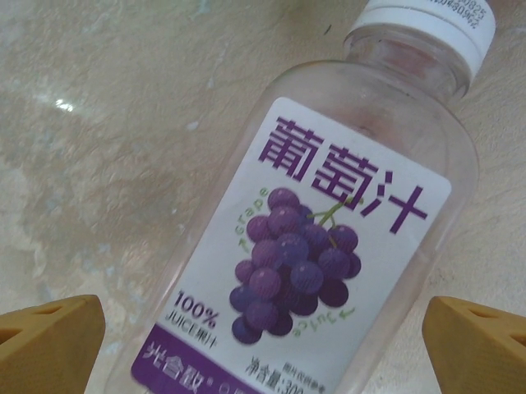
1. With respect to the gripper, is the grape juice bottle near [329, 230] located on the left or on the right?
Right
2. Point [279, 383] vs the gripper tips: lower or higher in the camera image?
Lower
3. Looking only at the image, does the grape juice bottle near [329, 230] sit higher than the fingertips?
Yes
